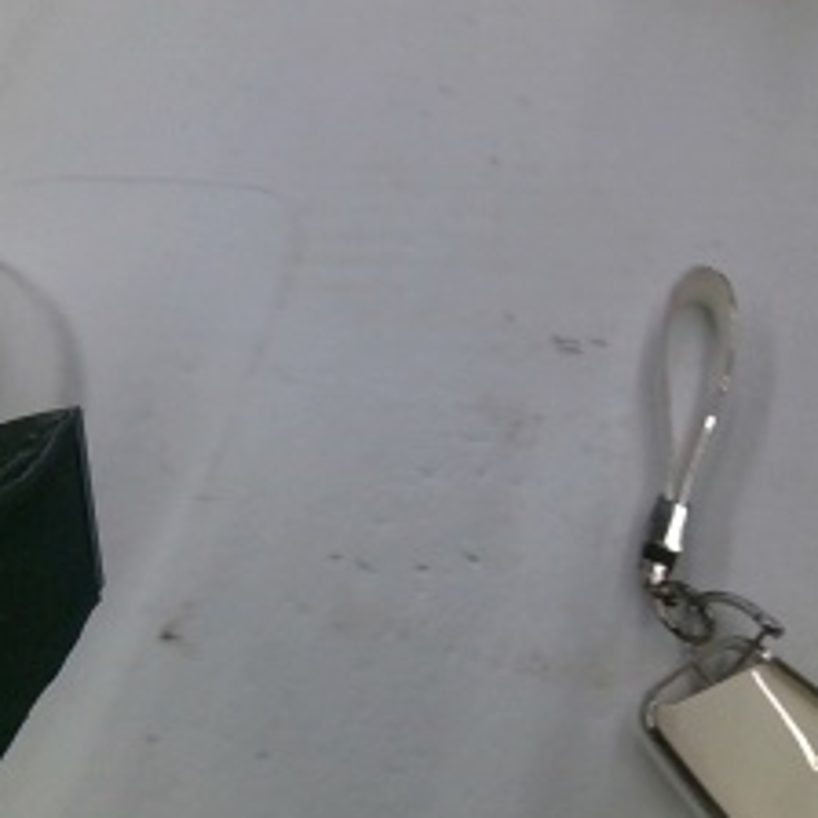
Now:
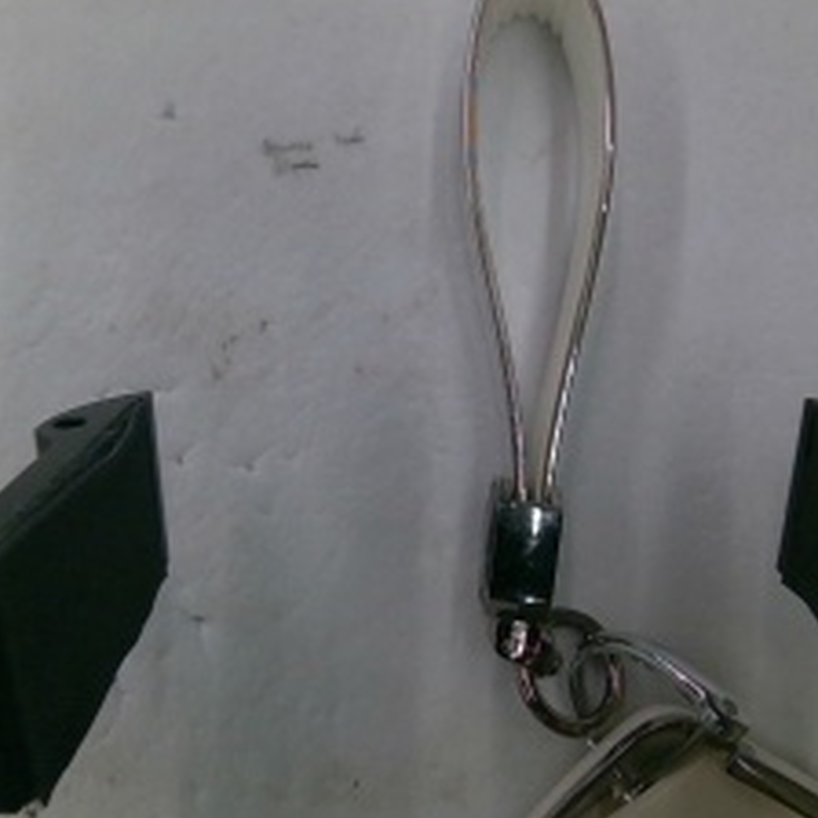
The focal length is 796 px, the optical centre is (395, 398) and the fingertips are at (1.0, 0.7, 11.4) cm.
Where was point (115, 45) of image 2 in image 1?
[488, 285]
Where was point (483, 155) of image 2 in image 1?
[668, 358]
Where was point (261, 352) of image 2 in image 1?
[534, 430]
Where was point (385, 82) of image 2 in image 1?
[621, 320]
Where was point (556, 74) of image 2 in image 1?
[709, 329]
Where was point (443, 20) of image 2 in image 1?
[655, 298]
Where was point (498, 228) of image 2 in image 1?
[670, 392]
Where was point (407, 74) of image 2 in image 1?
[633, 319]
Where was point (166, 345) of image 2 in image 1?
[484, 418]
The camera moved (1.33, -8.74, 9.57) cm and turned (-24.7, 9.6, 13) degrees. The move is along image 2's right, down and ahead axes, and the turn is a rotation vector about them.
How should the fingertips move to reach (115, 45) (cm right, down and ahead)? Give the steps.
Same point in image 1: (488, 285)
Lens distortion: small
Without the rotation = (488, 285) rotated by (24.7, -9.6, -13) degrees = (281, -117)
Disparity in x = 281 - 115 = 166 px
Pixels from centre = 281 - 395 = -114 px
Depth = (focal length * move right - pixels from centre * move ahead) / disparity = (796 * 1.33 - (-114) * 9.57) / 166 = (1058.68 - (-1090.98)) / 166 = 2149.66 / 166 = 12.9 cm
Right of the camera = (x - centre x) * depth / focal length = (115 - 395) * 12.9 / 796 = -4.5 cm
Down from the camera = (y - centre y) * depth / focal length = (45 - 398) * 12.9 / 796 = -5.7 cm
Offset = (right, down, depth) - fingertips = (-4.5, -5.7, 12.9) - (1.0, 0.7, 11.4) = (-5.5, -6.4, 1.5) cm
Between the fingers? no
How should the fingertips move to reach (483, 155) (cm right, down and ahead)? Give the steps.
Same point in image 1: (668, 358)
Lens distortion: small
Without the rotation = (668, 358) rotated by (24.7, -9.6, -13) degrees = (493, -60)
Disparity in y = -60 - 155 = -215 px
Pixels from centre = -60 - 398 = -458 px
Depth = (focal length * move down - pixels from centre * move ahead) / disparity = (796 * (-8.74) - (-458) * 9.57) / (-215) = (-6957.04 - (-4383.06)) / (-215) = -2573.98 / (-215) = 12.0 cm
Right of the camera = (x - centre x) * depth / focal length = (483 - 395) * 12.0 / 796 = 1.3 cm
Down from the camera = (y - centre y) * depth / focal length = (155 - 398) * 12.0 / 796 = -3.7 cm
Offset = (right, down, depth) - fingertips = (1.3, -3.7, 12.0) - (1.0, 0.7, 11.4) = (0.3, -4.4, 0.6) cm
Between the fingers? no
